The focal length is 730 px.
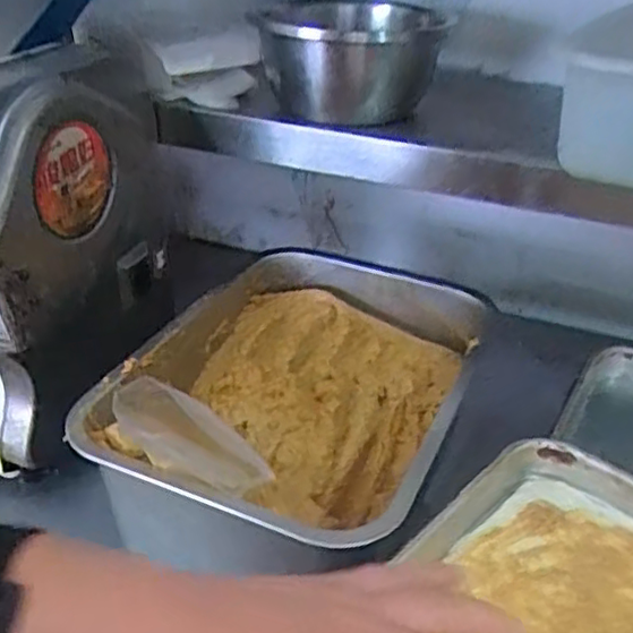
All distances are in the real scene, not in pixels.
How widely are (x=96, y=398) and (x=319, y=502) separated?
0.208 m

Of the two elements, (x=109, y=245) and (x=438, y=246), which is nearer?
(x=109, y=245)

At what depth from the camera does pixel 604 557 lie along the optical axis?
18.51 inches

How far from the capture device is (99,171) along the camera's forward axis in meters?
0.626

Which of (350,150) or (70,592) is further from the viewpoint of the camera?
(350,150)

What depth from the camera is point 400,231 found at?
1.041 metres

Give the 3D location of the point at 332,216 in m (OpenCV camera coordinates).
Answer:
(0.023, -0.144, 1.053)

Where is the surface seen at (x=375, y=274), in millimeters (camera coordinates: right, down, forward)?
(61, -44, 757)

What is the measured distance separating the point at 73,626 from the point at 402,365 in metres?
0.485

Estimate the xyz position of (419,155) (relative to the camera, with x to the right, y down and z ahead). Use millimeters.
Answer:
(93, -145, 656)

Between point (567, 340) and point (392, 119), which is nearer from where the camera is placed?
point (392, 119)

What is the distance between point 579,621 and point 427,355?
0.323 meters

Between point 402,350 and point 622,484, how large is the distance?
26.5 centimetres

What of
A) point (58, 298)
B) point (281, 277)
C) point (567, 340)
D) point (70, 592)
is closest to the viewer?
point (70, 592)

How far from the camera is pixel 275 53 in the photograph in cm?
69.2

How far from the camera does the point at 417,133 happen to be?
0.737 metres

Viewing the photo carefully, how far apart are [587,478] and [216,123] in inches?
18.02

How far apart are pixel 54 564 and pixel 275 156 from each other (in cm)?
48.5

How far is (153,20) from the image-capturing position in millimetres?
884

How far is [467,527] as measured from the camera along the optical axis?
48.6cm

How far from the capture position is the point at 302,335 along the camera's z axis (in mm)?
738

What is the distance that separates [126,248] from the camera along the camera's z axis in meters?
0.710

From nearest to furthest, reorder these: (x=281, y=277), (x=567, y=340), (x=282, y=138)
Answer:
(x=282, y=138) < (x=281, y=277) < (x=567, y=340)
